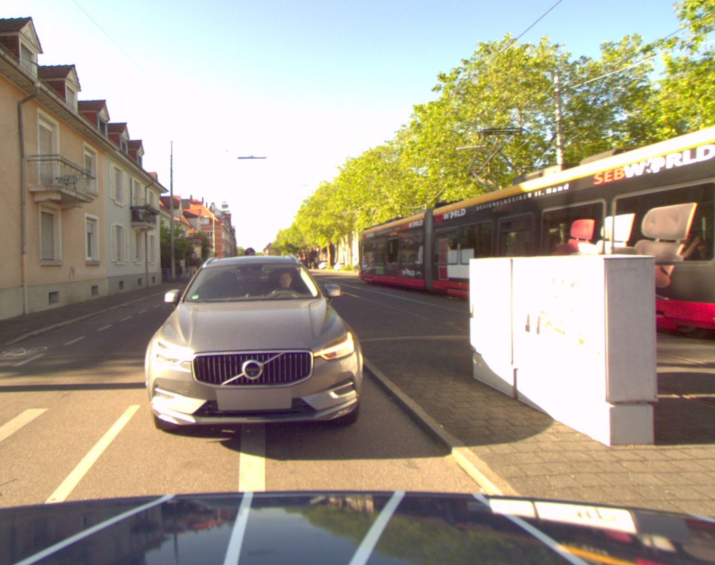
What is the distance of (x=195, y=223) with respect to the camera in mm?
74041

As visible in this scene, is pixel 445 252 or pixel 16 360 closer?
pixel 16 360

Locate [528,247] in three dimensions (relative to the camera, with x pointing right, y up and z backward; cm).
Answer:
(450, 101, -1413)

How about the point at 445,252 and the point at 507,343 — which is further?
the point at 445,252

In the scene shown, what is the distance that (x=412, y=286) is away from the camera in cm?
1981

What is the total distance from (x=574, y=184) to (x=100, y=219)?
60.1 ft

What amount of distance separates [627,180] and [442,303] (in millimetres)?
7719

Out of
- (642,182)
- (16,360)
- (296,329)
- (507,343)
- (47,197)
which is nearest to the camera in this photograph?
(296,329)

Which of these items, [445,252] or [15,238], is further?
[445,252]

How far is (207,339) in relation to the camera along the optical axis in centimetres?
373

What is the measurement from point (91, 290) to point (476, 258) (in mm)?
15261

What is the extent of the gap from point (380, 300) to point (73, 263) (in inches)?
478

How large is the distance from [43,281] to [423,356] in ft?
42.4

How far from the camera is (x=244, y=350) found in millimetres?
3424

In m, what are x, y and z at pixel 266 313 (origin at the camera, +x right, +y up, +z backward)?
(-0.99, -0.32, -4.60)

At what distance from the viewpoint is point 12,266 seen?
11248 millimetres

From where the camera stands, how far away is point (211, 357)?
3.38 meters

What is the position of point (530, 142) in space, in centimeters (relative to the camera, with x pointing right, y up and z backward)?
(1143, 990, -3502)

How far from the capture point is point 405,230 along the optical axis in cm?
2043

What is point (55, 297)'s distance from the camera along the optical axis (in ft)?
46.7

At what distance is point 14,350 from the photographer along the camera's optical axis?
26.7 ft

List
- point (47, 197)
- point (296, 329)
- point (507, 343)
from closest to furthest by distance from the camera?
point (296, 329) < point (507, 343) < point (47, 197)

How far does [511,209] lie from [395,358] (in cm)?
706
